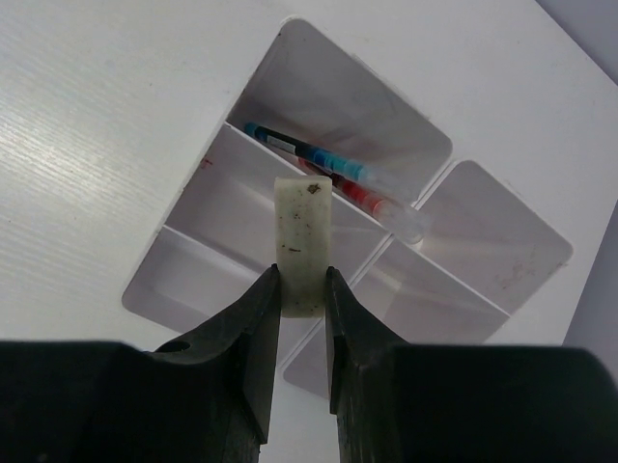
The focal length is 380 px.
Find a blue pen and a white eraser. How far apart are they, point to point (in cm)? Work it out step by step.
Blue pen: pixel (374, 178), depth: about 18.7 cm
White eraser: pixel (303, 198), depth: about 13.3 cm
Gap in the image plane: about 3.5 cm
Depth gap = 18.7 - 13.3 = 5.4 cm
Total distance = sqrt(gap in the image plane^2 + depth gap^2) = sqrt(3.5^2 + 5.4^2) = 6.4 cm
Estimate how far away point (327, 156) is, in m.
0.206
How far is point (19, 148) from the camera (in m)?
0.224
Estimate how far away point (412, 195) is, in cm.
18.1
